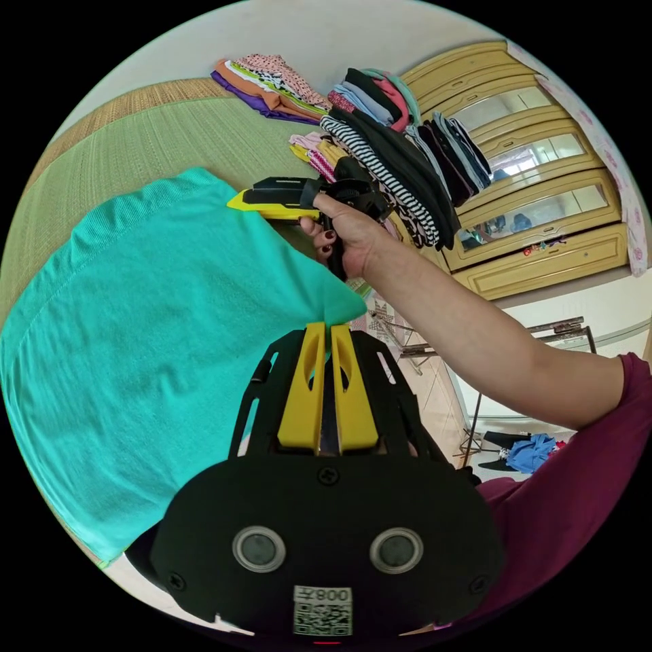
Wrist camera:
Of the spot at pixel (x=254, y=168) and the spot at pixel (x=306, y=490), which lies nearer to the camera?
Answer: spot at pixel (x=306, y=490)
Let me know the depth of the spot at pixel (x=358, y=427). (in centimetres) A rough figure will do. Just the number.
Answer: 7
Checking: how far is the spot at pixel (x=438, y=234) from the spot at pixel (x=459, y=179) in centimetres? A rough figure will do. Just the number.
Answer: 92
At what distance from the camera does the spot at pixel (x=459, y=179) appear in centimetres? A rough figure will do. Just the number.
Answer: 82
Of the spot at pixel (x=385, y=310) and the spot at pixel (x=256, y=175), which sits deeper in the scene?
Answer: spot at pixel (x=385, y=310)
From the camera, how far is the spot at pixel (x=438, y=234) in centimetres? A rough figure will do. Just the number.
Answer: 49
